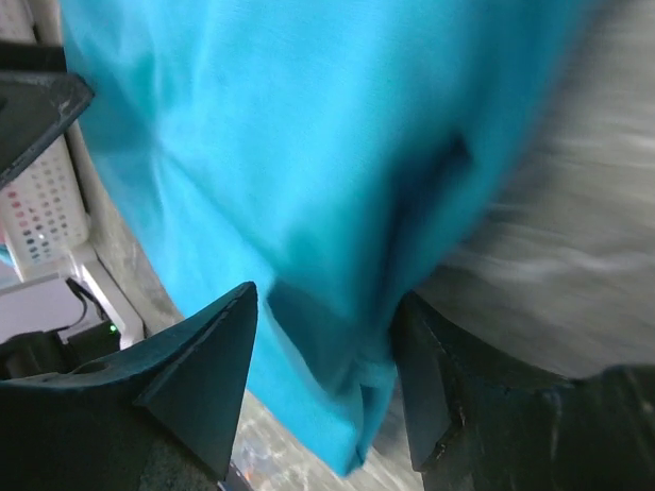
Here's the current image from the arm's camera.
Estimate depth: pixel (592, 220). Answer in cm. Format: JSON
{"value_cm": 9.3}

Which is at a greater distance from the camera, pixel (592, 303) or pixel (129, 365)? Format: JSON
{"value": "pixel (592, 303)"}

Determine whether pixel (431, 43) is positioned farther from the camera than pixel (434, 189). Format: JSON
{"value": false}

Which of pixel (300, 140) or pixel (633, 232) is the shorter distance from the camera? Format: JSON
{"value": "pixel (633, 232)"}

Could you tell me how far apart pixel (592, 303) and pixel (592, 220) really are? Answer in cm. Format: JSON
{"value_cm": 2.1}

